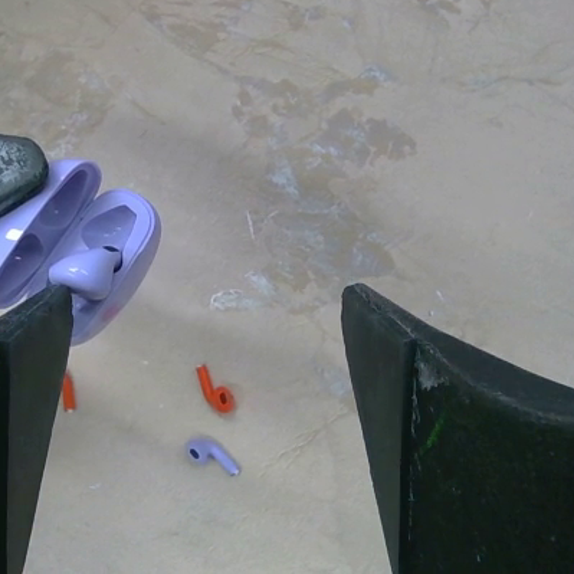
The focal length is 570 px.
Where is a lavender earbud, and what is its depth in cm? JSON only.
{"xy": [203, 448], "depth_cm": 32.3}
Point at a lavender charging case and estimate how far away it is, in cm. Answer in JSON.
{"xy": [65, 222], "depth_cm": 16.0}
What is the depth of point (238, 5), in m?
0.428
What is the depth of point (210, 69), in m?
0.412
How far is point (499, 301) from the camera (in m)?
0.336
